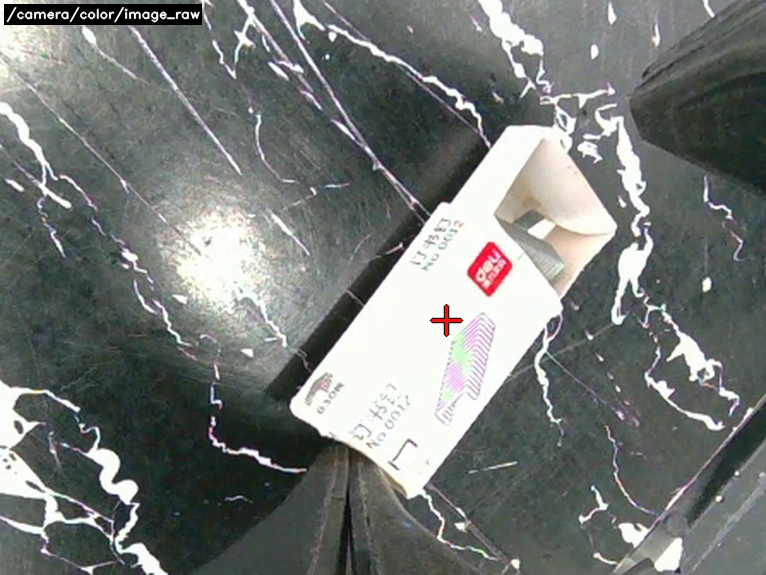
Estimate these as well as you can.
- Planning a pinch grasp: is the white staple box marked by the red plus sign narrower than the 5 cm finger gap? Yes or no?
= Yes
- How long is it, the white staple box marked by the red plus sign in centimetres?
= 7.1
